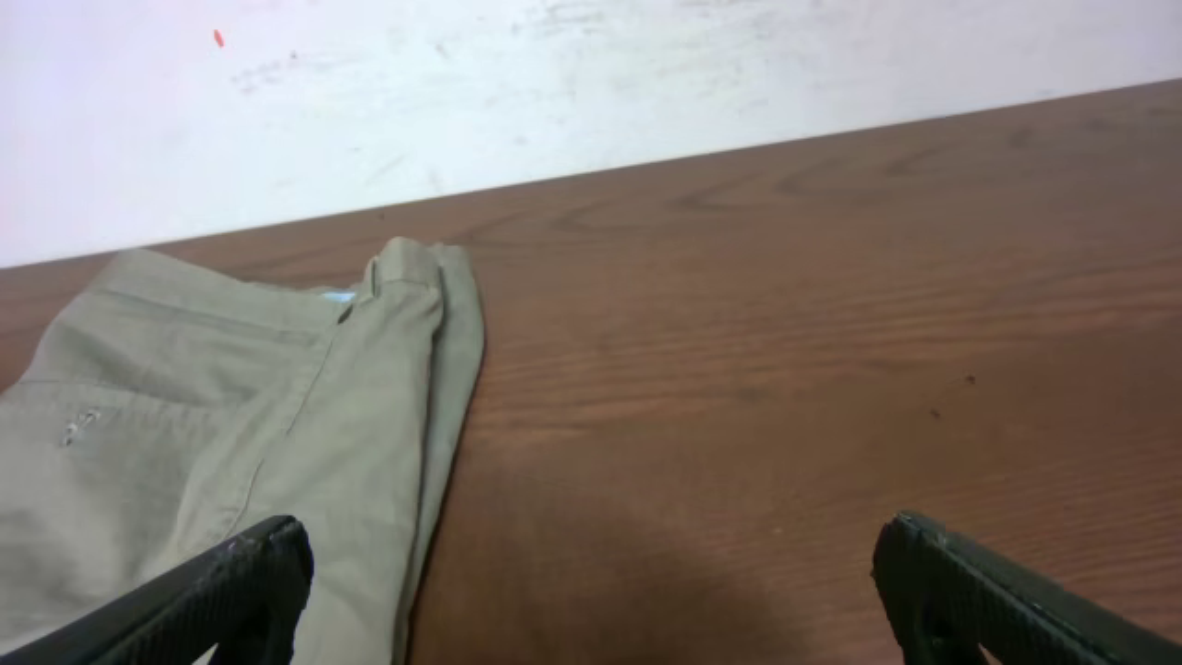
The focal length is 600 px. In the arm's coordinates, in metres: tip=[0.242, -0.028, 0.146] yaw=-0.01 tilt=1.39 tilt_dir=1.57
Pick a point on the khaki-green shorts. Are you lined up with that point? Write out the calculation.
Khaki-green shorts: at (224, 403)
Where the gripper would land, going straight down: below the image
Gap right in the image ≈ -0.215 m
Gap up in the image ≈ 0.185 m
Image right, in the arm's axes = (cos(yaw), sin(yaw)) = (cos(-0.01), sin(-0.01)) = (1.000, -0.010)
Image up, in the arm's axes = (-sin(yaw), cos(yaw)) = (0.010, 1.000)
Move = gap right * image right + gap up * image up = -0.215 * (1.000, -0.010) + 0.185 * (0.010, 1.000) = (-0.213, 0.187) m
New position = tip + move = (0.242, -0.028) + (-0.213, 0.187) = (0.029, 0.159) m
Length of the move = sqrt((-0.213)^2 + 0.187^2) = 0.283 m
Lined up (within 0.02 m)? 0.283 >= 0.02, so no
